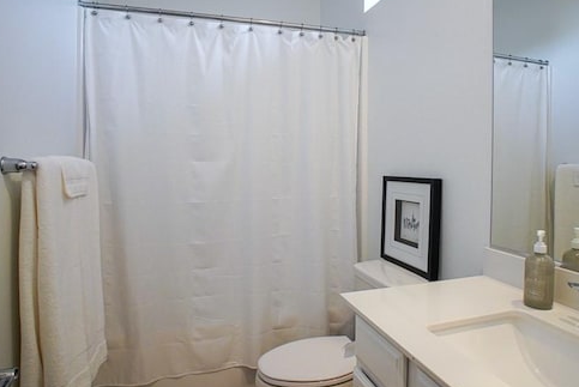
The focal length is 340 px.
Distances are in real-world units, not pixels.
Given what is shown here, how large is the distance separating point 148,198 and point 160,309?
0.57 metres

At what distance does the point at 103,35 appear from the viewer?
161 centimetres

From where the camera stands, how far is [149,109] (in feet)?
5.52

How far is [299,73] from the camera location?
1830mm

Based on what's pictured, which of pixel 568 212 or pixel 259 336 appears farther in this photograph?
pixel 259 336

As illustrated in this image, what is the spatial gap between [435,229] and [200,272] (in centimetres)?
118

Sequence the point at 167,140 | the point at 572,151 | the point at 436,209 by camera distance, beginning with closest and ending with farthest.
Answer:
the point at 572,151 < the point at 436,209 < the point at 167,140

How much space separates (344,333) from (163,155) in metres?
1.39

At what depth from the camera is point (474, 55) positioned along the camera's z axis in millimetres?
1140

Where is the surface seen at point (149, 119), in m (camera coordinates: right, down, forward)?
(-0.69, -0.37, 1.69)

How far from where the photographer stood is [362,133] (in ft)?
6.34

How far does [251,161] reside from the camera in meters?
1.80

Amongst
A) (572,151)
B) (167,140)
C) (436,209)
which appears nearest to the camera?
(572,151)

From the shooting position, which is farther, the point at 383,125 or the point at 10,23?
the point at 383,125

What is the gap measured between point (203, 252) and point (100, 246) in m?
0.47

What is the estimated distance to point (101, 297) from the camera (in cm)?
142

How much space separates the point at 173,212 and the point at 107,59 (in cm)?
80

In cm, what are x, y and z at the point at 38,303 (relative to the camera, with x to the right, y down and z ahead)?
(-70, 31, 103)

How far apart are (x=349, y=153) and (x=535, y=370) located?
4.27 ft

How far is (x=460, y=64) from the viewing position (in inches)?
47.3

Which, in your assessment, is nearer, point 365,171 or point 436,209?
point 436,209

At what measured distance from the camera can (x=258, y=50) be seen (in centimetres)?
178

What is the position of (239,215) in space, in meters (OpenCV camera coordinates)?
(-0.26, 0.11, 1.83)
